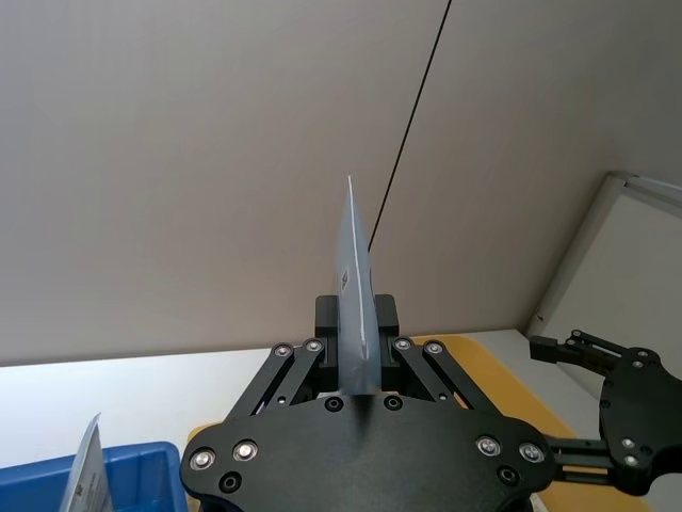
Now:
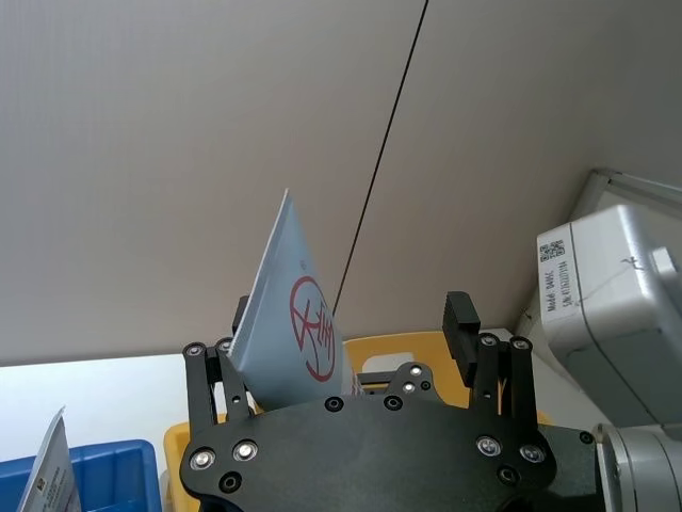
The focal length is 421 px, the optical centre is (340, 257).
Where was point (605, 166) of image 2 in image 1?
[621, 169]
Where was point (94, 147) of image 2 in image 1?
[117, 151]
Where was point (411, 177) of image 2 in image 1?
[428, 180]
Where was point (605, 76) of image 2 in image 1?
[625, 78]
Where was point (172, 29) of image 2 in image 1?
[195, 34]
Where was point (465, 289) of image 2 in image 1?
[478, 291]
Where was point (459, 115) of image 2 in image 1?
[477, 118]
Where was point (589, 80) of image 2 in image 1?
[608, 82]
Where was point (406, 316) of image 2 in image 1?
[419, 317]
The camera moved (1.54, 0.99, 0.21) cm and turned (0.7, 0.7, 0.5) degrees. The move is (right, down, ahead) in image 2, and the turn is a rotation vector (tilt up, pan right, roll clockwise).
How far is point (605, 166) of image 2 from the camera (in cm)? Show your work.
Same point in image 1: (621, 169)
Lens distortion: small
With the camera's turn undone = (621, 169) rotated by (-0.7, -0.7, -0.5) degrees = (612, 173)
Shift in x = 612 − 605 = 7 px, too small to triangulate
Depth by eye ≈ 74.4 cm
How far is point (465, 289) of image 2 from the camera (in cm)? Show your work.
Same point in image 1: (478, 291)
Lens distortion: small
With the camera's turn undone = (478, 291) rotated by (-0.7, -0.7, -0.5) degrees = (473, 295)
Shift in x = 473 − 465 = 8 px, too small to triangulate
Depth by eye ≈ 76.8 cm
